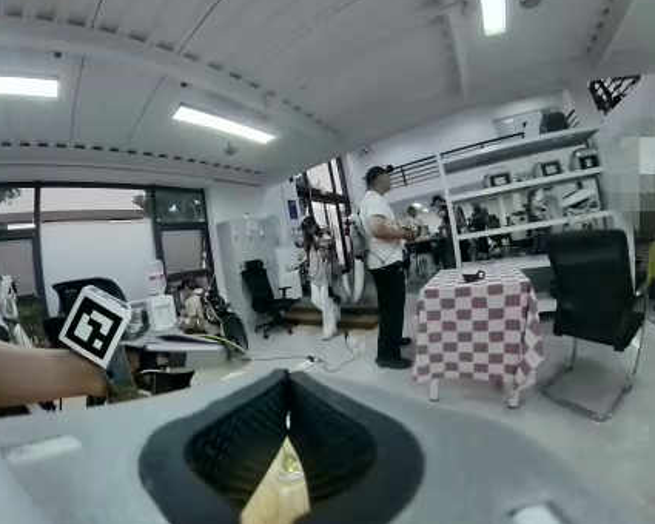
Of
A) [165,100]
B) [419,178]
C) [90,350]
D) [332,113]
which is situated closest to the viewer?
[90,350]

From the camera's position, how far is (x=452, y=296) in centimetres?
130.4

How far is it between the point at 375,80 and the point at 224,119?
1859mm

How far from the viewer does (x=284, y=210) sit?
5.334 meters

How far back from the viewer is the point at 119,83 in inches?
50.70

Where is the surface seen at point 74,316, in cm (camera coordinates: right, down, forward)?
(-25.7, 6.1, 15.3)

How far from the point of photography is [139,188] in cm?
284.7

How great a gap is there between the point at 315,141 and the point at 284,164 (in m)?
0.935

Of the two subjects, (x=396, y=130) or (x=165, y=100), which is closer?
(x=165, y=100)

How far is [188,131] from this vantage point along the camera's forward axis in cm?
247.8

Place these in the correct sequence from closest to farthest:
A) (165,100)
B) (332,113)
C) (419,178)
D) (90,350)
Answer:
1. (90,350)
2. (165,100)
3. (332,113)
4. (419,178)

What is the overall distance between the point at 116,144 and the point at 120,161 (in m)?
0.318

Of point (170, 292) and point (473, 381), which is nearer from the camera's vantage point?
point (473, 381)

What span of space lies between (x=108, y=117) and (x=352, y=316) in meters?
4.071

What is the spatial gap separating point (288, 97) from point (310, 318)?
10.418 feet

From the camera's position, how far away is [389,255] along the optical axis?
1.956 metres

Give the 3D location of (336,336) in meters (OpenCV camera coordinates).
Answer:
(0.135, 0.975, 2.993)

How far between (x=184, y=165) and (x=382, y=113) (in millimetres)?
3289

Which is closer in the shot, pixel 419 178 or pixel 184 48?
pixel 184 48

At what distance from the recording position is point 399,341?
6.752ft

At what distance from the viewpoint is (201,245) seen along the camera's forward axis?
371.6 centimetres

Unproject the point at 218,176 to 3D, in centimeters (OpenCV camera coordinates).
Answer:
(-195.4, -157.0, 374.9)

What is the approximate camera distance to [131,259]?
2712mm
